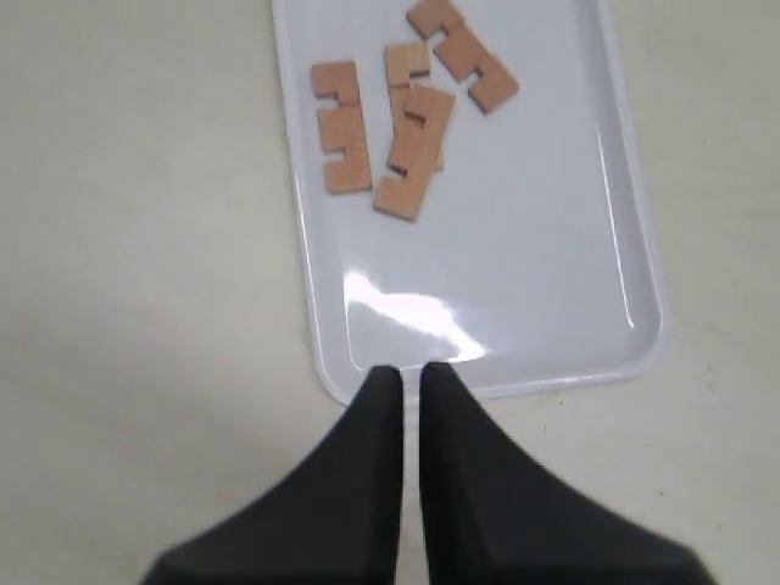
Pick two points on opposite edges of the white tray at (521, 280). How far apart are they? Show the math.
Real size ≈ 19.5 cm
Edge pixels: (299, 208), (639, 167)
Size in pixels = sqrt((639 - 299)^2 + (208 - 167)^2) = 342 px
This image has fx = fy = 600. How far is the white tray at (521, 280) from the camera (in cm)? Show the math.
Depth = focal length * real size / size in pixels = 600 * 19.5 / 342 = 34.2 cm
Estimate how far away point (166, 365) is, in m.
0.324
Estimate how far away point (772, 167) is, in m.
0.360
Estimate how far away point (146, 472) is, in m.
0.315
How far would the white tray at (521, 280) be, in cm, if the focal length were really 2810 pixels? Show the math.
Depth = focal length * real size / size in pixels = 2810 * 19.5 / 342 = 160.2 cm
